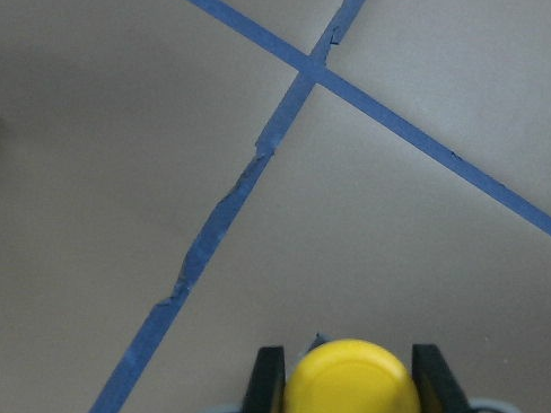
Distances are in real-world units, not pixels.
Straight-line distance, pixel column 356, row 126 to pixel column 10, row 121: 16 cm.
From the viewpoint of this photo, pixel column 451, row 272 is 26 cm away.
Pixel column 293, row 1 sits 27 cm from the camera.
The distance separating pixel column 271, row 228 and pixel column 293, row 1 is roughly 12 cm.
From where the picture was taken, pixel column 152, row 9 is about 25 cm away.
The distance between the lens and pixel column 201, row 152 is 24 cm.
